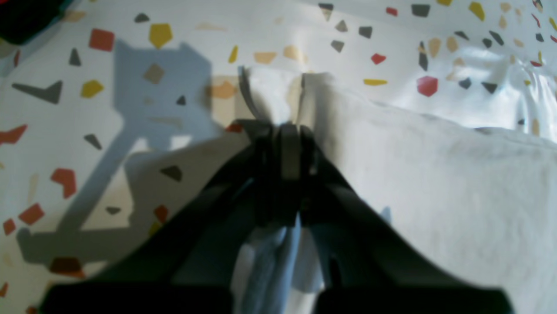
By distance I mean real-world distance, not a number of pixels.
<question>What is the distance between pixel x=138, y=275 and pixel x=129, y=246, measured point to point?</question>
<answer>0.087 meters.</answer>
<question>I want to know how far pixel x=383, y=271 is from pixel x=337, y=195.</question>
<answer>0.028 meters.</answer>
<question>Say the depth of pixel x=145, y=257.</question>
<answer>0.054 meters.</answer>
